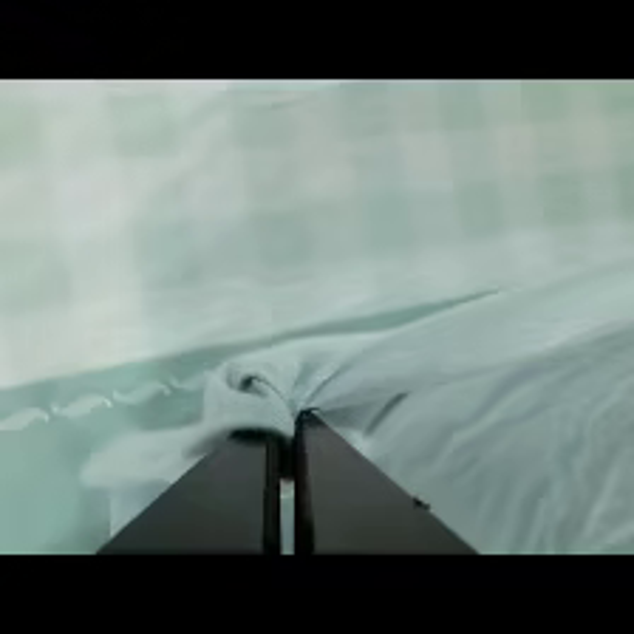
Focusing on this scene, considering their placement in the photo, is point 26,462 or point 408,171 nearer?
point 26,462

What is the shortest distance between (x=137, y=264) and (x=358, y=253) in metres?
0.14

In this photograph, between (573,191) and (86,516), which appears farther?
(573,191)

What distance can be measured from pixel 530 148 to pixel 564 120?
4.1 centimetres

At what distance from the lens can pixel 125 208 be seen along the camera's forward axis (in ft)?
1.30

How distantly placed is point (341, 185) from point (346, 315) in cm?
8.6

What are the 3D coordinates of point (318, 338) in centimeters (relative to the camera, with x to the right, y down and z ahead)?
(1.5, 0.7, 43.7)

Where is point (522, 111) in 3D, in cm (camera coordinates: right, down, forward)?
(16.8, -16.1, 50.5)

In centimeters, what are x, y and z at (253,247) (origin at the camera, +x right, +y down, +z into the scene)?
(-2.6, -5.0, 42.4)

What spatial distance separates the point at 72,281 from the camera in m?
0.38

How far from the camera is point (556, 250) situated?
510 millimetres

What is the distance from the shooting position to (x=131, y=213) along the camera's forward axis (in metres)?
0.40

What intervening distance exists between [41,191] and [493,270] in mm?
307

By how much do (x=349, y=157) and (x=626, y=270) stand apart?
0.25m

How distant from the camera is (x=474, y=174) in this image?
48.6cm

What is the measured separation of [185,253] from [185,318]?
0.04m

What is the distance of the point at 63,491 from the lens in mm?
376

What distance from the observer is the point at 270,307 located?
1.397 feet

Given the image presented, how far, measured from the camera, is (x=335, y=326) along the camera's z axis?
1.446ft

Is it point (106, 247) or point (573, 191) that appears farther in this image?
point (573, 191)

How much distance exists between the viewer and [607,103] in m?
0.53
